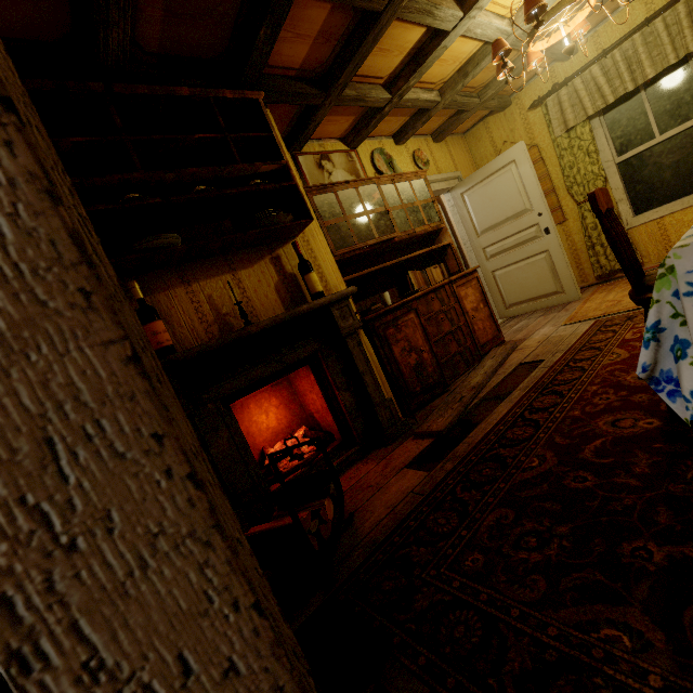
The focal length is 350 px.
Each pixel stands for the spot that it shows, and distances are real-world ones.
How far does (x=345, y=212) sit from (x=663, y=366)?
2.78 meters

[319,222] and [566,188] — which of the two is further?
[566,188]

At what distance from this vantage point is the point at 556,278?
452 centimetres

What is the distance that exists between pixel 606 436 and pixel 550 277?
3.51 metres

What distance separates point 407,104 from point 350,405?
127 inches

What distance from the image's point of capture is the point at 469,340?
146 inches

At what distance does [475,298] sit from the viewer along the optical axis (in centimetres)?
391

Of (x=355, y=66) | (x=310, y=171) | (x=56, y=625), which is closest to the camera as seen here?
(x=56, y=625)

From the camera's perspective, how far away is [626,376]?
2123mm

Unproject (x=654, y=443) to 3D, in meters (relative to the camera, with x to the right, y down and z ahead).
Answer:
(1.32, 0.42, 1.48)

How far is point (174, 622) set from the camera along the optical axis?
0.42m

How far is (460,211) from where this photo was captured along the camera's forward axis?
512 cm

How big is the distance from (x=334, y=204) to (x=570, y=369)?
7.78 ft

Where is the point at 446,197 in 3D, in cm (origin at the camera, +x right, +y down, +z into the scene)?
(151, -225, 523)

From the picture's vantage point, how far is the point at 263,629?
47cm

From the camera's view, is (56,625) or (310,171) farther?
(310,171)

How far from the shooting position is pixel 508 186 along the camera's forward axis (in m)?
4.52

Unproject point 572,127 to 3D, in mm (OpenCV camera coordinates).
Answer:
(2868, -2786, 4402)

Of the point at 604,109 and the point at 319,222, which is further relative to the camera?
the point at 604,109

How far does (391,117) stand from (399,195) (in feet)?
3.63

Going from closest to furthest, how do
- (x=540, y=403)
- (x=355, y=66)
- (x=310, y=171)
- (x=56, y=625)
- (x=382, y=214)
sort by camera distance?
(x=56, y=625), (x=540, y=403), (x=355, y=66), (x=382, y=214), (x=310, y=171)

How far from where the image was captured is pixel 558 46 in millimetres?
3836

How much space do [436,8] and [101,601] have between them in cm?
360
